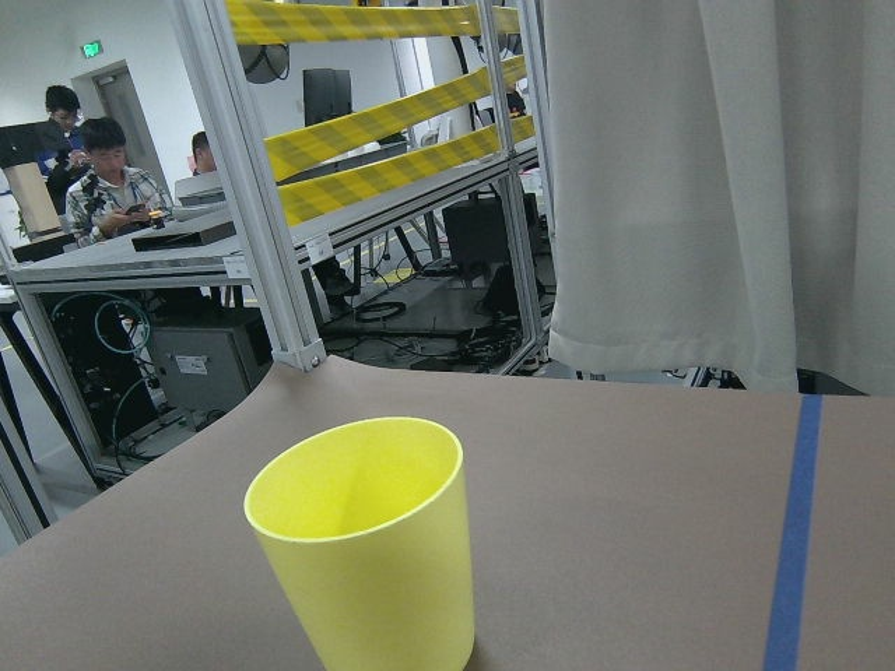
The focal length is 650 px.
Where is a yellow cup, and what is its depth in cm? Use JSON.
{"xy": [355, 513], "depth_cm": 27.4}
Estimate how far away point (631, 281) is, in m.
1.021
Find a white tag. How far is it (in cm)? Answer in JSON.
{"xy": [318, 245], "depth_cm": 149.6}
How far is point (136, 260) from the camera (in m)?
1.695
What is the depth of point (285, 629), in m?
0.293
